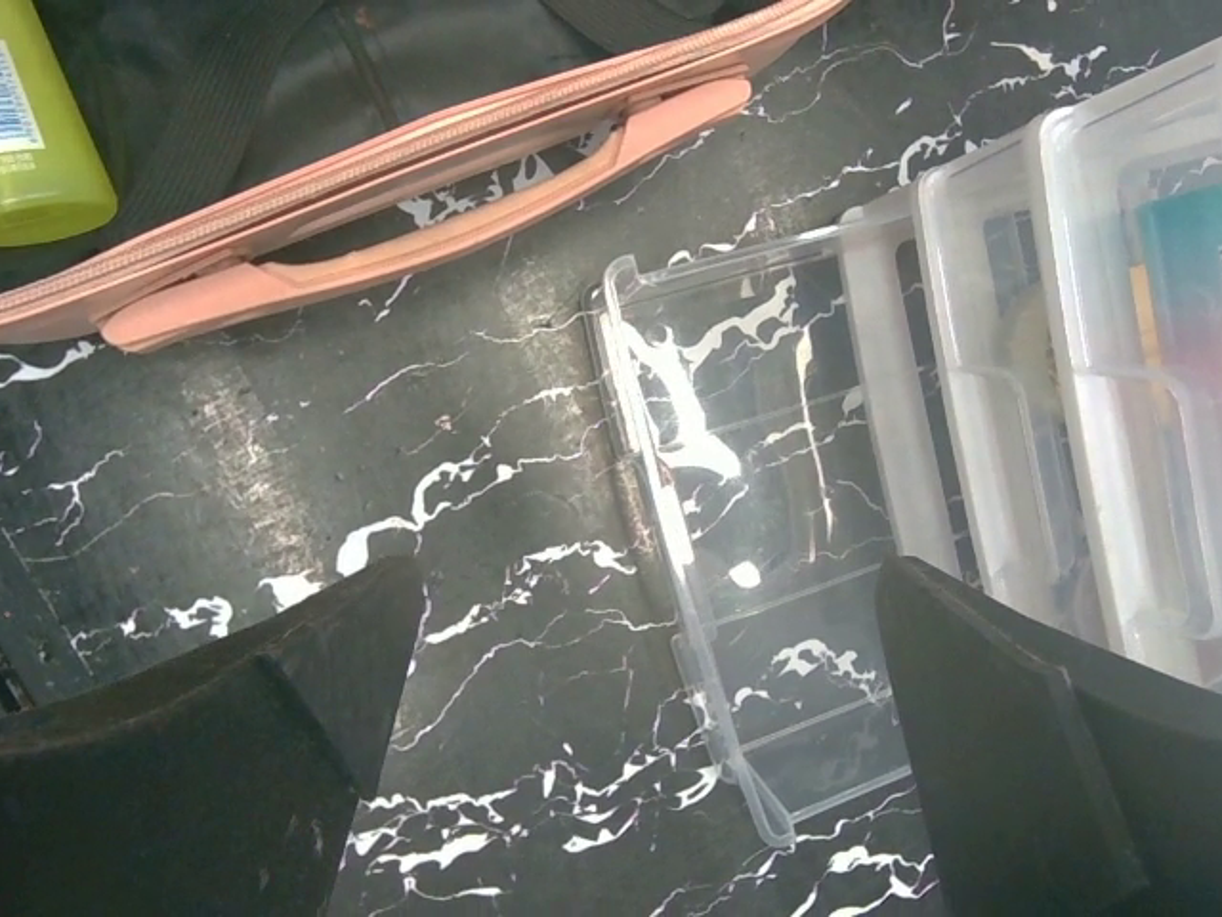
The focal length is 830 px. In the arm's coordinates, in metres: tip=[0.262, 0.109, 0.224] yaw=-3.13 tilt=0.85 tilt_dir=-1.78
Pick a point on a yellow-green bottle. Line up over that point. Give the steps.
Yellow-green bottle: pixel (0, 134)
Where the gripper would land: (527, 490)
Error right in the picture: about -0.170 m
Error up in the picture: about 0.120 m
Picture right, in the arm's axes = (cos(yaw), sin(yaw)) = (cos(-3.13), sin(-3.13)) = (-1.000, -0.012)
Picture up, in the arm's axes = (-sin(yaw), cos(yaw)) = (0.012, -1.000)
Move = error right * picture right + error up * picture up = -0.170 * (-1.000, -0.012) + 0.120 * (0.012, -1.000) = (0.171, -0.118) m
New position = tip + move = (0.262, 0.109) + (0.171, -0.118) = (0.433, -0.009) m
Length of the move = sqrt(0.171^2 + (-0.118)^2) = 0.208 m
Lined up before the move (within 0.02 m)? 0.208 >= 0.02, so no
